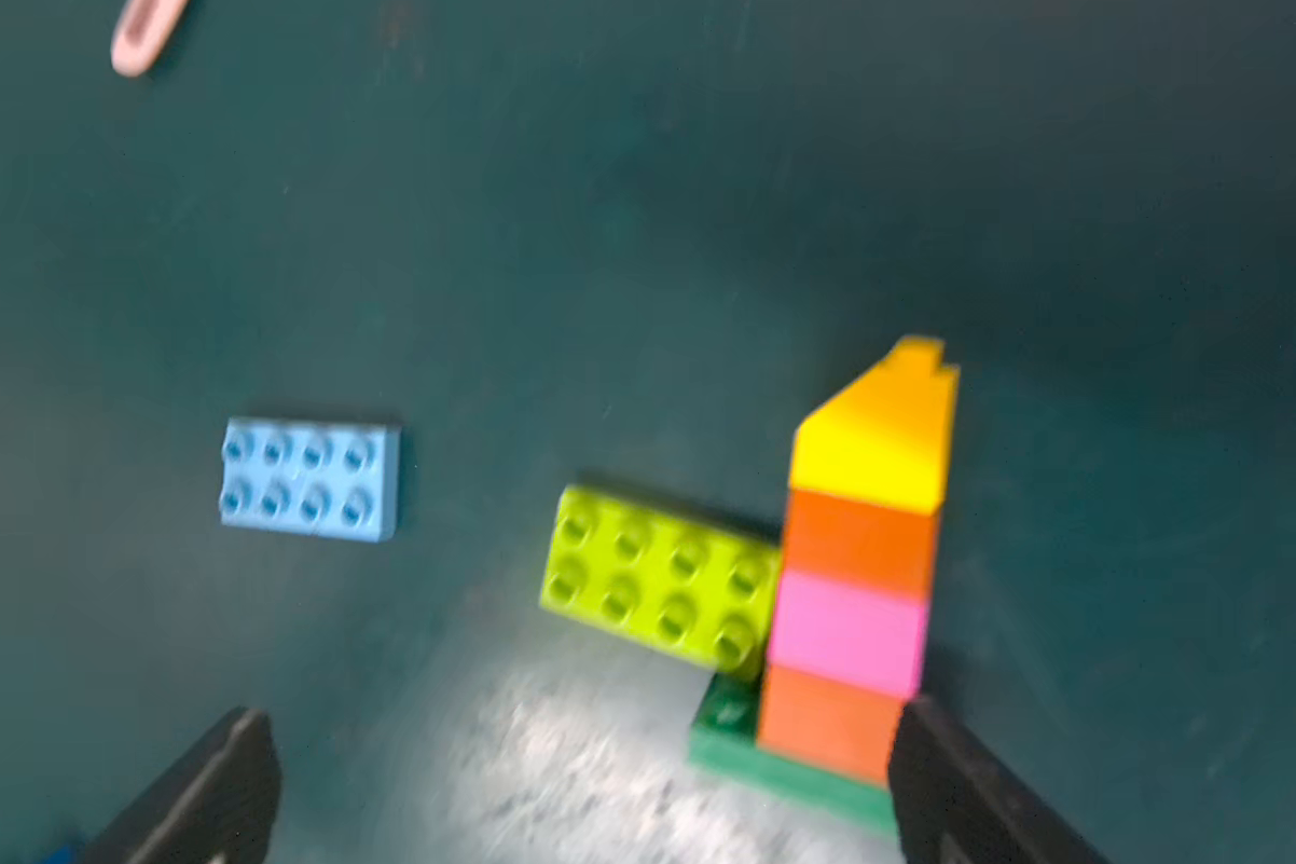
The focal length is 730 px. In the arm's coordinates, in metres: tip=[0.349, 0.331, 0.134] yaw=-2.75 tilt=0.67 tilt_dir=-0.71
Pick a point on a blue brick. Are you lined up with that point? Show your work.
Blue brick: pixel (309, 476)
Spot straight below the gripper: (705, 592)
Gap right in the image ≈ -0.131 m
Gap up in the image ≈ 0.026 m
Image right, in the arm's axes = (cos(yaw), sin(yaw)) = (cos(-2.75), sin(-2.75)) = (-0.924, -0.382)
Image up, in the arm's axes = (-sin(yaw), cos(yaw)) = (0.382, -0.924)
Move = gap right × image right + gap up × image up = -0.131 × (-0.924, -0.382) + 0.026 × (0.382, -0.924) = (0.131, 0.026) m
New position = tip + move = (0.349, 0.331) + (0.131, 0.026) = (0.480, 0.357) m
Distance to move = √(0.131² + 0.026²) = 0.134 m
Lined up (within 0.02 m)? 0.134 ≥ 0.02, so no
